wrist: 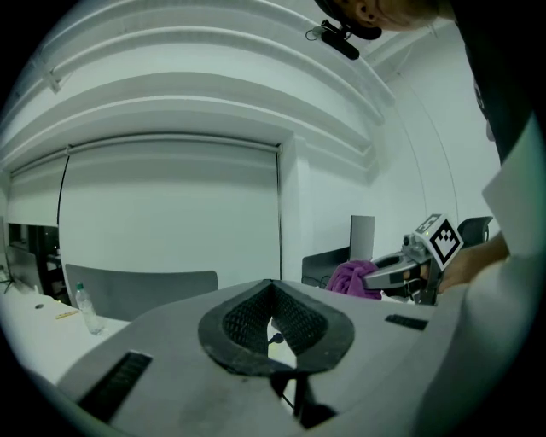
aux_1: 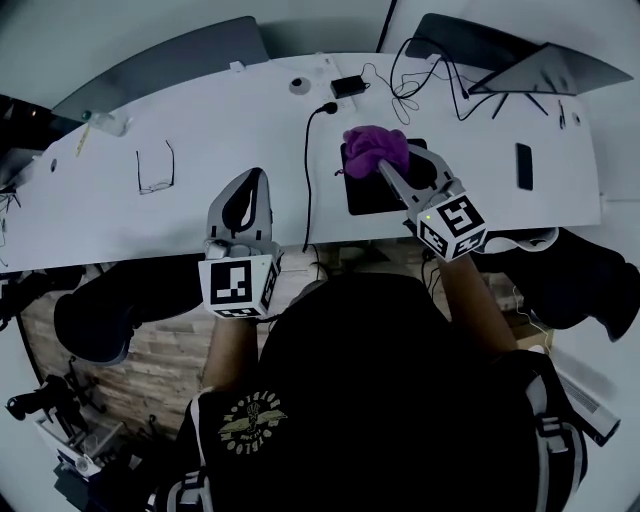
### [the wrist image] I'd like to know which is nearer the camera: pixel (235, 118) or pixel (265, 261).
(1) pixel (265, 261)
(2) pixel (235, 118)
(2) pixel (235, 118)

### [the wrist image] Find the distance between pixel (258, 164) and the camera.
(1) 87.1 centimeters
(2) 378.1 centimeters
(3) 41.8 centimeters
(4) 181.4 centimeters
(1) 87.1 centimeters

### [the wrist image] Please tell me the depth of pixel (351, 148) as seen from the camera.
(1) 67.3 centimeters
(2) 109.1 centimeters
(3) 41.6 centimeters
(2) 109.1 centimeters

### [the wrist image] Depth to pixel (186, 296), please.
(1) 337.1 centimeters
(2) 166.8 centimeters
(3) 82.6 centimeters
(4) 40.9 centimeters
(4) 40.9 centimeters

